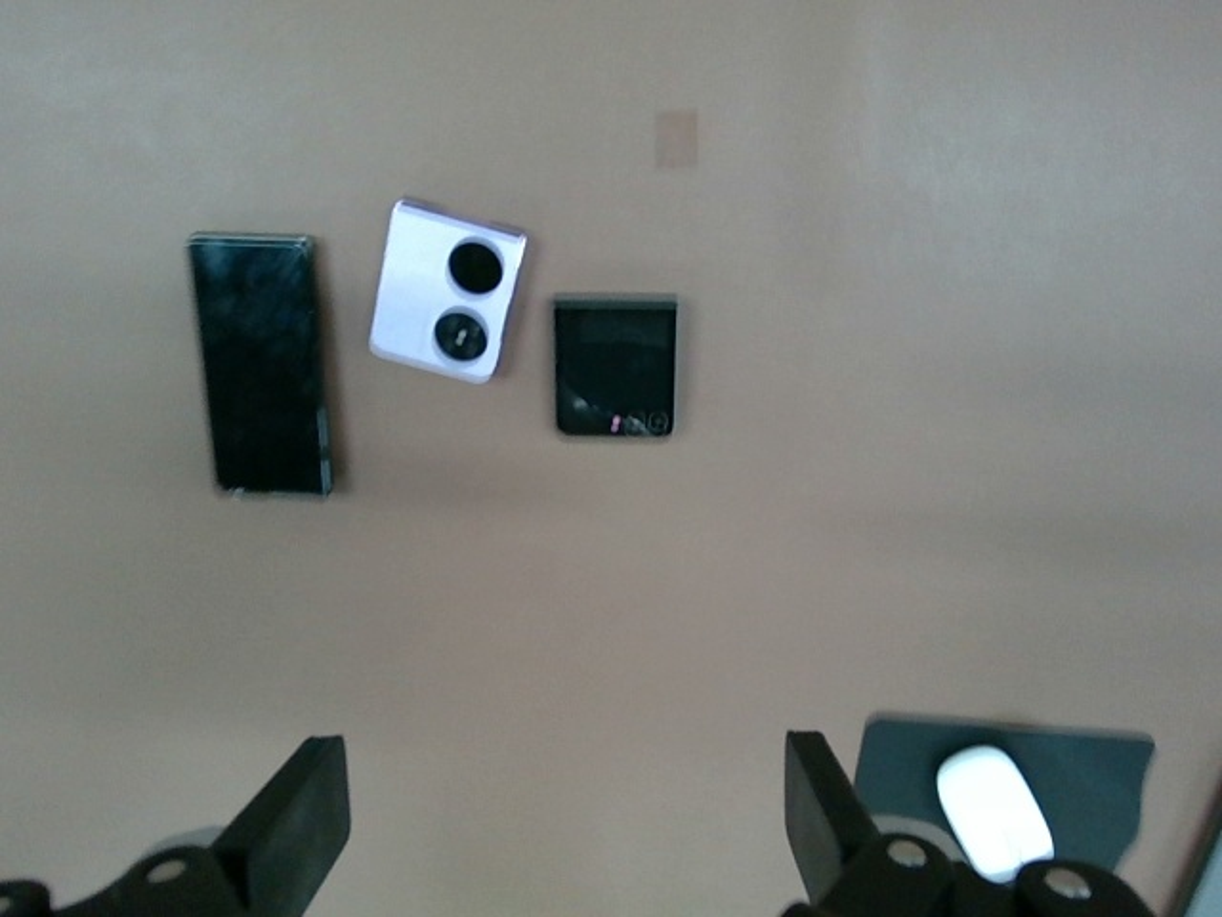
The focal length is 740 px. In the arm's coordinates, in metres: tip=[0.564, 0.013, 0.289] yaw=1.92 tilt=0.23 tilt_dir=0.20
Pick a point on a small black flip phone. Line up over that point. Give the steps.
Small black flip phone: at (615, 365)
Spot straight below the gripper: (615, 415)
Gap right in the image ~ 0.001 m
Gap up in the image ~ 0.029 m
Image right, in the arm's axes = (cos(yaw), sin(yaw)) = (cos(1.92), sin(1.92)) = (-0.342, 0.940)
Image up, in the arm's axes = (-sin(yaw), cos(yaw)) = (-0.940, -0.342)
Move = gap right * image right + gap up * image up = 0.001 * (-0.342, 0.940) + 0.029 * (-0.940, -0.342) = (-0.028, -0.009) m
Goal = tip + move = (0.564, 0.013) + (-0.028, -0.009) = (0.536, 0.004) m
Length of the move = sqrt((-0.028)**2 + (-0.009)**2) = 0.029 m
Lined up before moving (within 0.02 m)? 0.029 >= 0.02, so no
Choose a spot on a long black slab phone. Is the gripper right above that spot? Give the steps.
Long black slab phone: at (264, 362)
Spot straight below the gripper: (615, 415)
Gap right in the image ~ -0.209 m
Gap up in the image ~ 0.037 m
Image right, in the arm's axes = (cos(yaw), sin(yaw)) = (cos(1.92), sin(1.92)) = (-0.342, 0.940)
Image up, in the arm's axes = (-sin(yaw), cos(yaw)) = (-0.940, -0.342)
Move = gap right * image right + gap up * image up = -0.209 * (-0.342, 0.940) + 0.037 * (-0.940, -0.342) = (0.037, -0.209) m
Goal = tip + move = (0.564, 0.013) + (0.037, -0.209) = (0.601, -0.196) m
Length of the move = sqrt(0.037**2 + (-0.209)**2) = 0.212 m
Lined up (within 0.02 m)? 0.212 >= 0.02, so no
